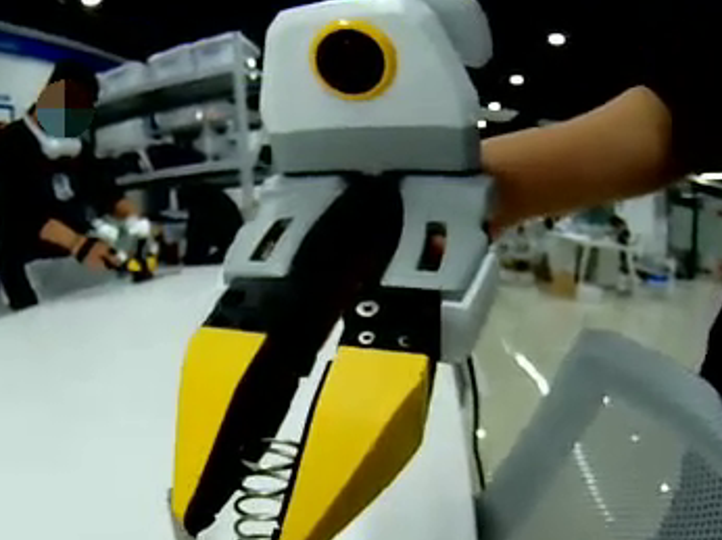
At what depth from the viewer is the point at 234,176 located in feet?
7.554

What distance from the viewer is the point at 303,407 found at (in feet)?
1.556

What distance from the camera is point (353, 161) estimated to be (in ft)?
0.513

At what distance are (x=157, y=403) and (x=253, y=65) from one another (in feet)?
8.020

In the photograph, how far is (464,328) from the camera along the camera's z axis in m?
0.110

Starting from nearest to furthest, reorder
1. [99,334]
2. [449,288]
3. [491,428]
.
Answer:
[449,288]
[99,334]
[491,428]

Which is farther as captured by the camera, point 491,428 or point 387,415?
point 491,428

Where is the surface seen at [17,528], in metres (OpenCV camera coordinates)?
(-0.258, 0.192, 0.218)

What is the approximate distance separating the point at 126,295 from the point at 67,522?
1093mm

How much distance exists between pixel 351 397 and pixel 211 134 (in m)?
2.491

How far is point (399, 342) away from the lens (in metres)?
0.097

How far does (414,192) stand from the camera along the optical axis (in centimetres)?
14.9

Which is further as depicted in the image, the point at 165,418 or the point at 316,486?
the point at 165,418

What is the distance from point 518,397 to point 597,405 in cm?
208.7

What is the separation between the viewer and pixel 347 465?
0.077 meters

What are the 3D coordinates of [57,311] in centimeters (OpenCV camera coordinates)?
(-83.7, 8.5, 102.0)

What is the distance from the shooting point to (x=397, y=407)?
8.4cm

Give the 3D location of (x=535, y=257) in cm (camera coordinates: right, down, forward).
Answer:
(225.3, -24.9, 541.8)

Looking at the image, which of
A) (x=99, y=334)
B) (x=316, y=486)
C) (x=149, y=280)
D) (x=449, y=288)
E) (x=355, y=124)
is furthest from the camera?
(x=149, y=280)

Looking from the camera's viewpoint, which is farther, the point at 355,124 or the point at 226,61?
the point at 226,61

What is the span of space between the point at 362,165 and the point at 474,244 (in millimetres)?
54

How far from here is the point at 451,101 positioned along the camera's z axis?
137 mm

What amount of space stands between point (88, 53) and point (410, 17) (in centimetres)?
371.9
